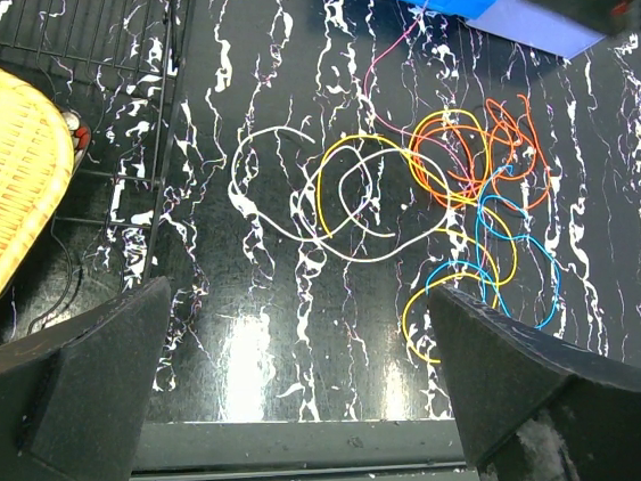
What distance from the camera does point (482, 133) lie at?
491 millimetres

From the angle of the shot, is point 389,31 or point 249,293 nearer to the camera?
point 249,293

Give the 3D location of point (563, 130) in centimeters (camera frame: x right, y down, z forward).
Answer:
(29.4, -13.3, 54.1)

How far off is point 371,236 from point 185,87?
0.212 meters

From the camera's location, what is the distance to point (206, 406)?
337 millimetres

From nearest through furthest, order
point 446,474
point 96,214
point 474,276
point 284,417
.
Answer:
1. point 96,214
2. point 284,417
3. point 446,474
4. point 474,276

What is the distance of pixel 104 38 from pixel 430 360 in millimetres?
401

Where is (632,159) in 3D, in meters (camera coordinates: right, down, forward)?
(0.403, -0.105, 0.579)

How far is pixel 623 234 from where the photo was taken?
545 mm

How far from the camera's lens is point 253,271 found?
14.54 inches

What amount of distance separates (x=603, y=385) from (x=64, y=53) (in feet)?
1.337

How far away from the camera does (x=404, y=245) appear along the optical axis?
42.5 centimetres

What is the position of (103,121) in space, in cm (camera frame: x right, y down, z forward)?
(-17.4, -9.5, 34.6)

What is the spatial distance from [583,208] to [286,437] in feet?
1.398

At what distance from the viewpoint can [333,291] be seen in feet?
1.288

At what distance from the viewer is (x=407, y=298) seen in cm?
41.8

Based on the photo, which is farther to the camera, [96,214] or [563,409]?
[96,214]

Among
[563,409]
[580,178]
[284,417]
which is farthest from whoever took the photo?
[580,178]

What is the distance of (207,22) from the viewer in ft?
1.298

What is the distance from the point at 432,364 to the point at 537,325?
13.7 cm

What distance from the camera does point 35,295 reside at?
1.010ft

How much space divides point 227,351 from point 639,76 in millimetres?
661

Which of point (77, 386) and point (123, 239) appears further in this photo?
point (123, 239)
